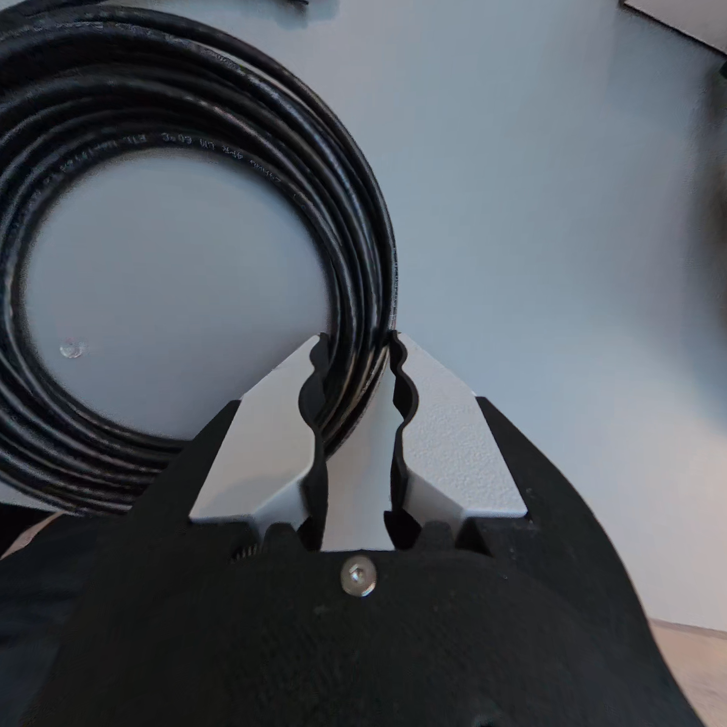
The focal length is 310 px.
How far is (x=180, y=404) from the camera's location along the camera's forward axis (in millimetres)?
152

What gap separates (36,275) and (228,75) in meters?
0.118

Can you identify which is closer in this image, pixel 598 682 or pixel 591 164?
pixel 598 682

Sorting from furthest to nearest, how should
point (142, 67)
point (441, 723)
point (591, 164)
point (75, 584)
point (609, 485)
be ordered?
1. point (75, 584)
2. point (609, 485)
3. point (591, 164)
4. point (142, 67)
5. point (441, 723)

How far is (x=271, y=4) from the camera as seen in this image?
0.129m

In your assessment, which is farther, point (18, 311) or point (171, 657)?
point (18, 311)

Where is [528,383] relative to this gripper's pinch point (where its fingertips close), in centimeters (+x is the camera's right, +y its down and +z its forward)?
(9.6, 2.5, 2.2)

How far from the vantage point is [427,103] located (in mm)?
143

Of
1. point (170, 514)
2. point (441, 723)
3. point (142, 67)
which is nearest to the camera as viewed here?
point (441, 723)

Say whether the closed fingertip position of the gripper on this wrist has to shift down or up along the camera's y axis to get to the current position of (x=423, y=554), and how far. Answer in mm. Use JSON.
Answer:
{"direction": "down", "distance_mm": 46}

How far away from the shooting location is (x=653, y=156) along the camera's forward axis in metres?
0.161

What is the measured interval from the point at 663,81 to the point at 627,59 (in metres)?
0.024

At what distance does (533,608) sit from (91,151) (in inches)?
7.93

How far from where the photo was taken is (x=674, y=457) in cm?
19.7

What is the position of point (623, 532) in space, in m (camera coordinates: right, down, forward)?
(0.172, 0.112, 0.202)

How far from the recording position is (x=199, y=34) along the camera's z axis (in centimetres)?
11.5

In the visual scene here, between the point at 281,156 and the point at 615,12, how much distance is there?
17.6cm

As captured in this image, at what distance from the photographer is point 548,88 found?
14.8cm

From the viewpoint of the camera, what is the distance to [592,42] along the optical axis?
5.79 inches

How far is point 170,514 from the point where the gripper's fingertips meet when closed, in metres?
0.107

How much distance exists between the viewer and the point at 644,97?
6.09 inches

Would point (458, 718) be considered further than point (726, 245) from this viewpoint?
No

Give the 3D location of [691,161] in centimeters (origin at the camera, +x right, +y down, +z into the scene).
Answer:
(17.6, -10.9, 16.4)

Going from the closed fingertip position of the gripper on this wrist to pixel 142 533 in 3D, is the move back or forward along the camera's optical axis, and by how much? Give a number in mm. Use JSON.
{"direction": "back", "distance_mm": 93}

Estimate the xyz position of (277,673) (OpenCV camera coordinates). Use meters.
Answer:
(-0.011, 0.041, 0.041)

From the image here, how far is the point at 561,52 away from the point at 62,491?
1.042 feet

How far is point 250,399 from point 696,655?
1.293 feet
